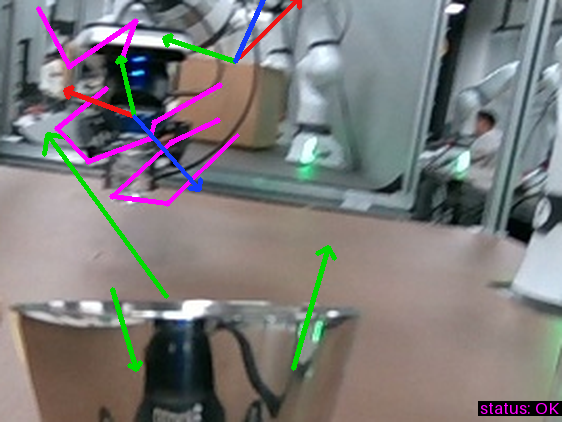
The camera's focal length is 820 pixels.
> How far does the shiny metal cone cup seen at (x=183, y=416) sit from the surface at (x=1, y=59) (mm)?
2293
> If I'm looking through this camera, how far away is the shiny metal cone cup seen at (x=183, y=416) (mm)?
96
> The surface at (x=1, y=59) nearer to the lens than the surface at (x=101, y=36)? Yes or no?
No
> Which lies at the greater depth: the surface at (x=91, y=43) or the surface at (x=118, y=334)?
surface at (x=91, y=43)
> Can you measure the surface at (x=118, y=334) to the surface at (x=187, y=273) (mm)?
871
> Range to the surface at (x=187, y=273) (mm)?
961
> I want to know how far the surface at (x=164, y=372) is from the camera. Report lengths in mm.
96
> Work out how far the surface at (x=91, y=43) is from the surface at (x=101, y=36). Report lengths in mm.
13
